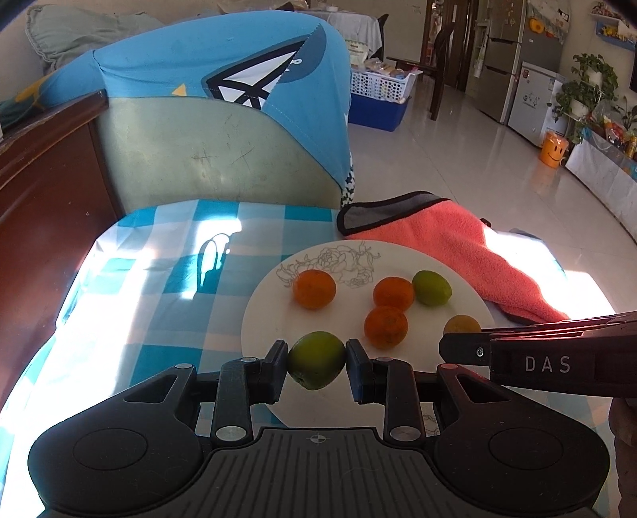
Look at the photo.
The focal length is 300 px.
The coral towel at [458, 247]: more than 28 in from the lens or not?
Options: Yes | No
No
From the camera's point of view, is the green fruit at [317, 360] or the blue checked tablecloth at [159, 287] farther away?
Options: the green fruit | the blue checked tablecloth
the blue checked tablecloth
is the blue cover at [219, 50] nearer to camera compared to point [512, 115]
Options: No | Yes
Yes
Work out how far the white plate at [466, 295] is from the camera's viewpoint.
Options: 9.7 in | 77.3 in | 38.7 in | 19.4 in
9.7 in
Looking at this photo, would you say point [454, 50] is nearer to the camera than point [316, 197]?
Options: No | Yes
No
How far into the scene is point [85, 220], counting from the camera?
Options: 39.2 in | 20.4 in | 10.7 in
10.7 in
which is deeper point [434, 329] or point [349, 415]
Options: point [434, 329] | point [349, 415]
point [434, 329]
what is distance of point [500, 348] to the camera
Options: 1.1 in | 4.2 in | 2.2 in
4.2 in
